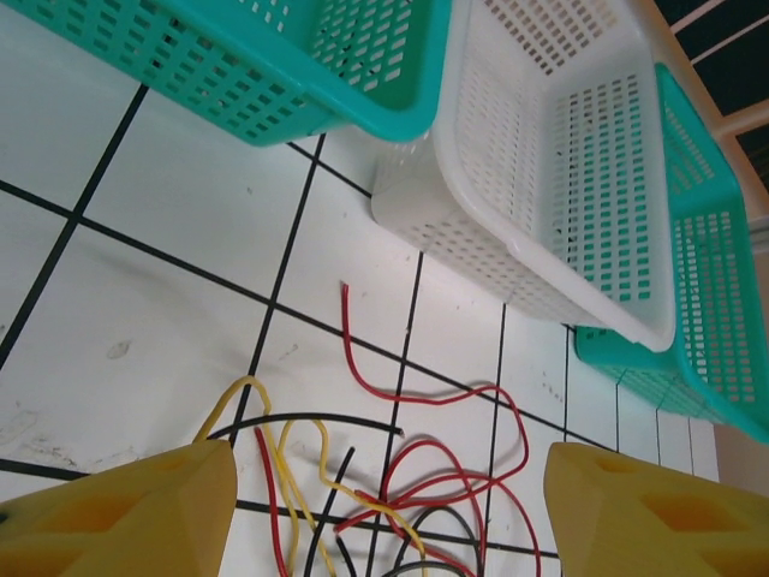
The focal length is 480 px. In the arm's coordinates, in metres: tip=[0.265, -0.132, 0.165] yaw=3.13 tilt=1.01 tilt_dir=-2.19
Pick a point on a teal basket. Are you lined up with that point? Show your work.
Teal basket: at (279, 71)
Where the gripper would land if lowered straight down: (146, 449)
Offset right in the image ≈ -0.004 m
Offset up in the image ≈ 0.128 m
Image right, in the arm's axes = (cos(yaw), sin(yaw)) = (cos(3.13), sin(3.13)) = (-1.000, 0.012)
Image up, in the arm's axes = (-sin(yaw), cos(yaw)) = (-0.012, -1.000)
Move = offset right × image right + offset up × image up = -0.004 × (-1.000, 0.012) + 0.128 × (-0.012, -1.000) = (0.002, -0.128) m
Goal = tip + move = (0.265, -0.132) + (0.002, -0.128) = (0.267, -0.260) m
Distance to move = √(0.002² + (-0.128)²) = 0.128 m
Lined up (within 0.02 m)? 0.128 ≥ 0.02, so no
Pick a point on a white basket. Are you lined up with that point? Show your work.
White basket: at (532, 189)
Where the gripper would land if lowered straight down: (146, 449)
Offset right in the image ≈ 0.316 m
Offset up in the image ≈ 0.239 m
Image right, in the arm's axes = (cos(yaw), sin(yaw)) = (cos(3.13), sin(3.13)) = (-1.000, 0.012)
Image up, in the arm's axes = (-sin(yaw), cos(yaw)) = (-0.012, -1.000)
Move = offset right × image right + offset up × image up = 0.316 × (-1.000, 0.012) + 0.239 × (-0.012, -1.000) = (-0.319, -0.235) m
Goal = tip + move = (0.265, -0.132) + (-0.319, -0.235) = (-0.054, -0.367) m
Distance to move = √((-0.319)² + (-0.235)²) = 0.396 m
Lined up (within 0.02 m)? 0.396 ≥ 0.02, so no
